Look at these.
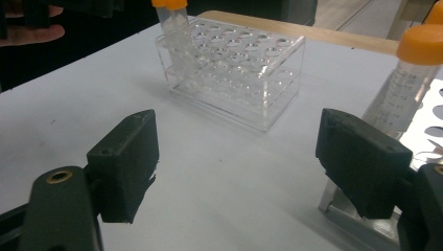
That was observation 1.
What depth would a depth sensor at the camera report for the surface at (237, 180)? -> 20.4 cm or so.
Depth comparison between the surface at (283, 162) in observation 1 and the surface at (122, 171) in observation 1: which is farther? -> The surface at (283, 162) in observation 1 is the farther one.
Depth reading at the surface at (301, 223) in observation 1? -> About 17.2 cm.
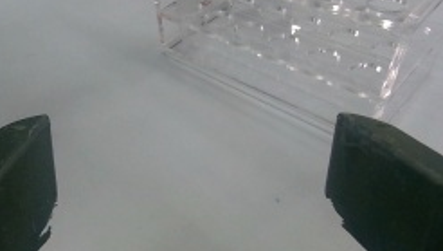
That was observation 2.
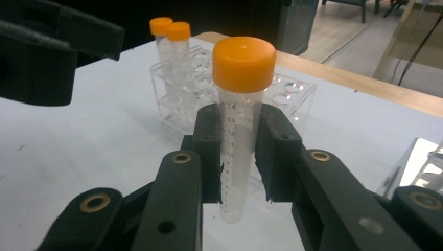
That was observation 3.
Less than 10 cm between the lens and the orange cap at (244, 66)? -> Yes
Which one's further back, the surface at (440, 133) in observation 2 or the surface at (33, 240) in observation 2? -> I think the surface at (440, 133) in observation 2.
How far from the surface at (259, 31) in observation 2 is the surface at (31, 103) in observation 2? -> 15.3 cm or so.
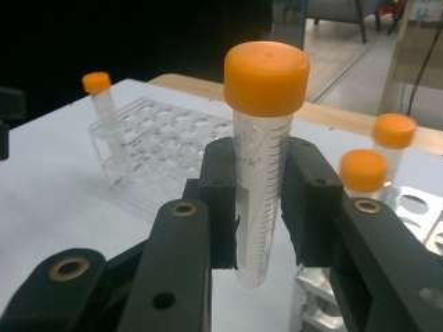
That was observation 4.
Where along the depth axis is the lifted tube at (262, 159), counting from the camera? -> It's about 7.8 cm away.
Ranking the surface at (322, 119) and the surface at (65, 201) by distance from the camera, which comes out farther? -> The surface at (322, 119) is the farther one.
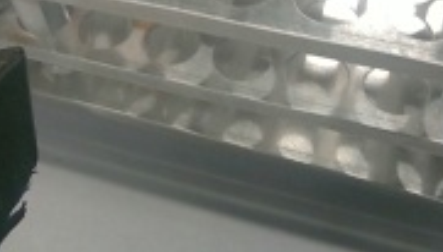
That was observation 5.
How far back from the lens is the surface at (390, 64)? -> Maybe 12.8 cm.
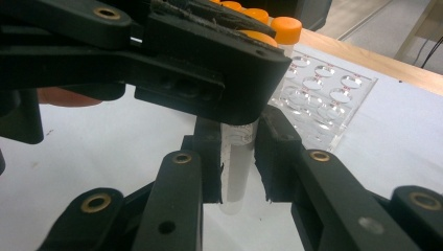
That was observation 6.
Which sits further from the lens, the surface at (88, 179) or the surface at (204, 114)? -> Looks like the surface at (88, 179).
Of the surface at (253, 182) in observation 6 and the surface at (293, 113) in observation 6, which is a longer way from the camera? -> Looks like the surface at (253, 182) in observation 6.
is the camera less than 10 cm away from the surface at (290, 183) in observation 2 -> No
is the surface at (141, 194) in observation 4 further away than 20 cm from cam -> Yes
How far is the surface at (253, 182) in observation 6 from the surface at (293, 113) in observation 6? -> Approximately 7.4 cm.
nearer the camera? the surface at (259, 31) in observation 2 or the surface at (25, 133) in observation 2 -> The surface at (25, 133) in observation 2 is nearer.
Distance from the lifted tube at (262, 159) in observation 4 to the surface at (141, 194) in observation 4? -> I get 25.2 cm.
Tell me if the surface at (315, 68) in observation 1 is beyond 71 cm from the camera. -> No
